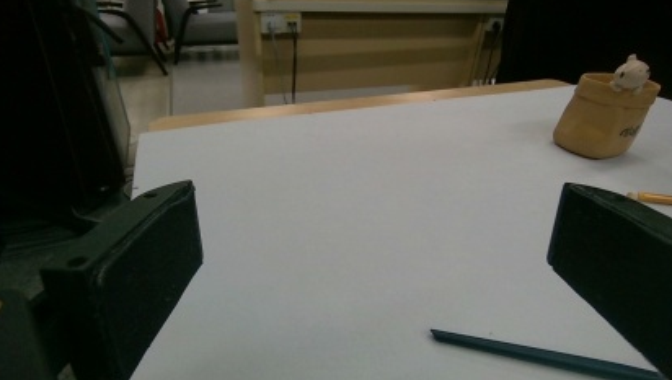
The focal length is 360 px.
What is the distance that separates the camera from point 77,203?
1254 mm

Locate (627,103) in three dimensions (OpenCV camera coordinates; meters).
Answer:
(0.293, -0.087, 0.351)

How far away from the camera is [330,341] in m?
0.183

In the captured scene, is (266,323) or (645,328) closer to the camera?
(645,328)

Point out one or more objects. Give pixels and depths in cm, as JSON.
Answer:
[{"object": "cup", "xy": [605, 113], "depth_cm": 36.0}]

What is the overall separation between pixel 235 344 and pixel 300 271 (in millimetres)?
60

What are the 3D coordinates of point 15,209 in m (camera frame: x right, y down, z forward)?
(-1.097, 0.067, 1.207)

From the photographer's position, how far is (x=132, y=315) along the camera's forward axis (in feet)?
0.210

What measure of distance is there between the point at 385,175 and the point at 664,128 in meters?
0.425

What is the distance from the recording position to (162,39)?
3.454 m

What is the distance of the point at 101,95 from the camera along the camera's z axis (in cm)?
125.3

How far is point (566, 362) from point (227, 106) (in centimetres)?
244.5

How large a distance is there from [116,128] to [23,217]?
1.509ft

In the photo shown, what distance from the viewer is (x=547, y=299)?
0.214m

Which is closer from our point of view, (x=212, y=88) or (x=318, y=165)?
(x=318, y=165)

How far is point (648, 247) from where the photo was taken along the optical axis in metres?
0.069

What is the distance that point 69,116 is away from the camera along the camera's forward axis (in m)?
1.177

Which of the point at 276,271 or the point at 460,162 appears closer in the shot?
the point at 276,271
